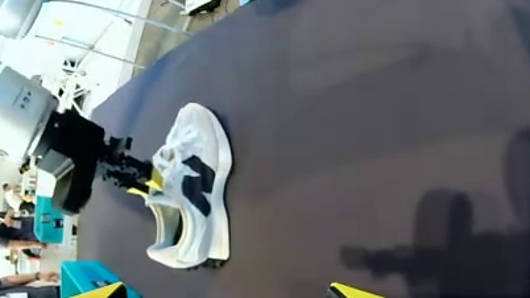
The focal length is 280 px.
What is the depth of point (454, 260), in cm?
21.5
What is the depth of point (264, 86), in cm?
43.7
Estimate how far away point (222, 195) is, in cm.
45.4
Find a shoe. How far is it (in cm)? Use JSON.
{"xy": [194, 162], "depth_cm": 44.3}
